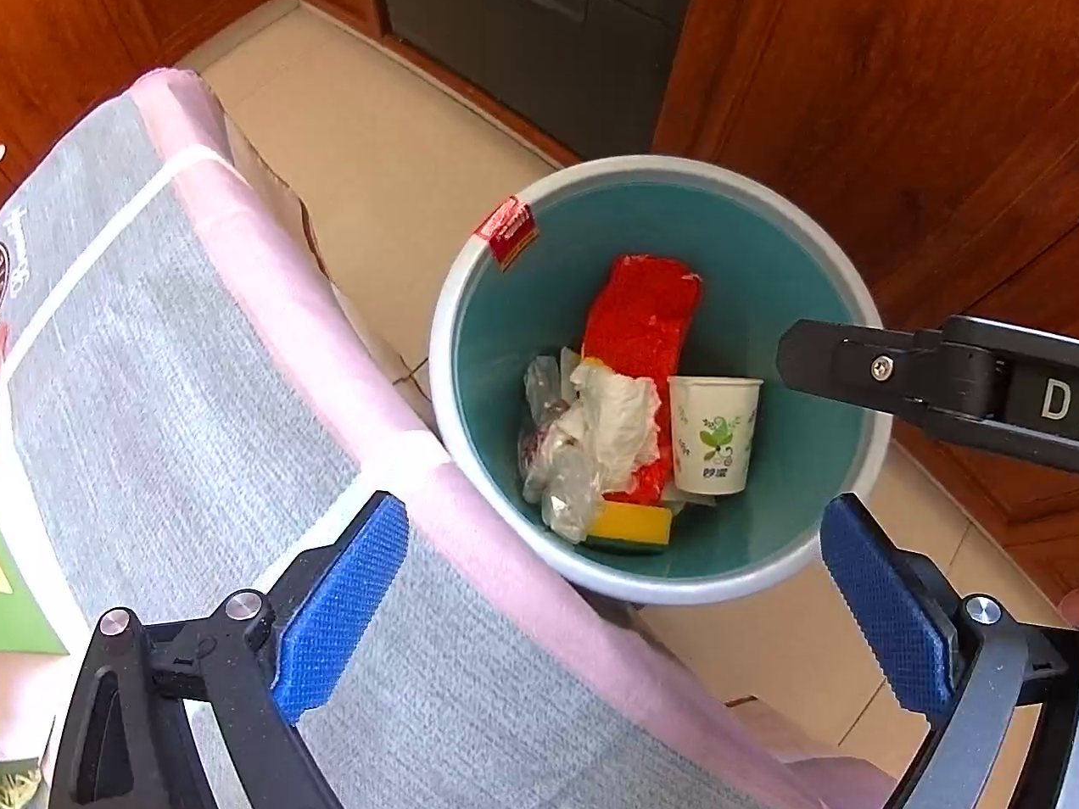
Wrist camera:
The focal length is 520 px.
(1) Nudging the paper cup so it sits nearer the image's vertical centre line means moving it which way, left or right?
Solution: left
(2) Does the paper cup come after or before the image centre in a right-to-left scan?
Solution: before
